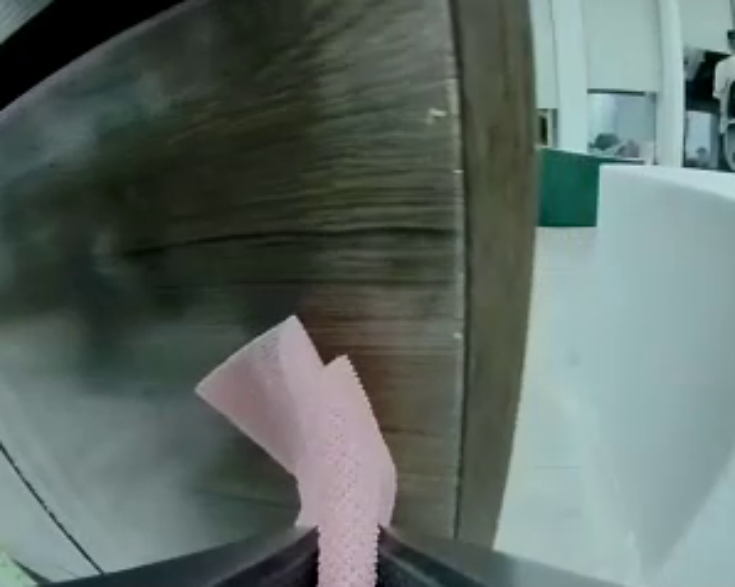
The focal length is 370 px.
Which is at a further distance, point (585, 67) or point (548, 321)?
point (585, 67)

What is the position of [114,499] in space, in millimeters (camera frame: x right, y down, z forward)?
(-176, 139, 202)

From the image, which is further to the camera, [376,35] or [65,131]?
[65,131]

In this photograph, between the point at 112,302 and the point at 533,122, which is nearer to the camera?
the point at 533,122

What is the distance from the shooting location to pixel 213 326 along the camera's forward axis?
0.130 meters

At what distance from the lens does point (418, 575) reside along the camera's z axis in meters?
0.065

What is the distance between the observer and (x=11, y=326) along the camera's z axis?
0.158 metres

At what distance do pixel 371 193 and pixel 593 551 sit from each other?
73.7 cm

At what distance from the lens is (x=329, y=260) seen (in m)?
0.113

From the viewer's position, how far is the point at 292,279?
11.8cm

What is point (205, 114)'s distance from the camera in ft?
0.339

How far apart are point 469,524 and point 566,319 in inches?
52.77

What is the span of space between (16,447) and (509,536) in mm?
731

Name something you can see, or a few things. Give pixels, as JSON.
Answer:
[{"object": "cloth", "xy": [316, 442]}]

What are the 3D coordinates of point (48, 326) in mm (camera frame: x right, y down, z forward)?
(-159, 12, 150)

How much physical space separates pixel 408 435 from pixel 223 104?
0.127 metres

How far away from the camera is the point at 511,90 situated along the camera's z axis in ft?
0.287

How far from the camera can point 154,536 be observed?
0.211 meters
